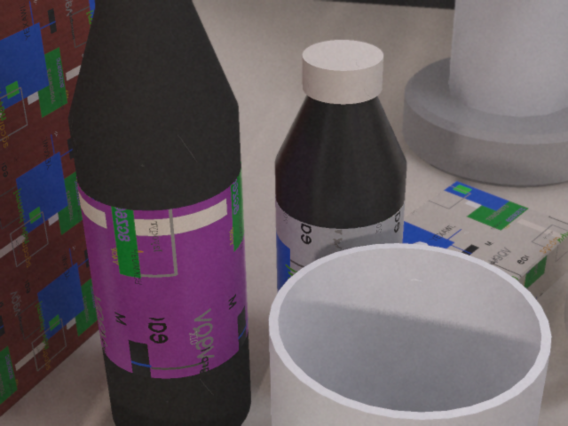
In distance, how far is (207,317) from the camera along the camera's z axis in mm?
348

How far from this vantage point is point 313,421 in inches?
11.12

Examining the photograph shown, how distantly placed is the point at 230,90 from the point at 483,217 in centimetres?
19.8

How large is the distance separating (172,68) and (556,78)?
0.315 metres

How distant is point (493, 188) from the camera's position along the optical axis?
21.83 inches

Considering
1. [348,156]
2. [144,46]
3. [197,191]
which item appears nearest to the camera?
[144,46]

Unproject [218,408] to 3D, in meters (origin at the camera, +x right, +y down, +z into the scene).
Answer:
(-0.026, 0.078, 0.374)

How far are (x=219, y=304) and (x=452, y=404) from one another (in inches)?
3.96

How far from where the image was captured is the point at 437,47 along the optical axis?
2.441ft

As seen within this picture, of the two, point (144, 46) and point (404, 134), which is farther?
point (404, 134)

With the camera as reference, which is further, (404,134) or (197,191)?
(404,134)

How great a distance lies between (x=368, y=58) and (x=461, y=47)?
9.20 inches

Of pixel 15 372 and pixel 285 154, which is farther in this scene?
pixel 15 372

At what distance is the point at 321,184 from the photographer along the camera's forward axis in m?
0.349

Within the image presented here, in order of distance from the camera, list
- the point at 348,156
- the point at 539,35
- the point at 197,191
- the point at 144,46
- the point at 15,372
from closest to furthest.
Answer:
the point at 144,46, the point at 197,191, the point at 348,156, the point at 15,372, the point at 539,35

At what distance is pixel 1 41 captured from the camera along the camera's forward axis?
34.3 centimetres

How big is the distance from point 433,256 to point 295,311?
0.054m

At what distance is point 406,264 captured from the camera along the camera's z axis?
13.48 inches

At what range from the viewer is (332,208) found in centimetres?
35.1

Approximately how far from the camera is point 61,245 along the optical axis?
0.404 m

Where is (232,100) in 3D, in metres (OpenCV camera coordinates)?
(-0.018, -0.039, 0.327)

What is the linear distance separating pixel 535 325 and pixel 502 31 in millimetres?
270

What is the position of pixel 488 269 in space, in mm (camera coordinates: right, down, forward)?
(71, 20, 327)
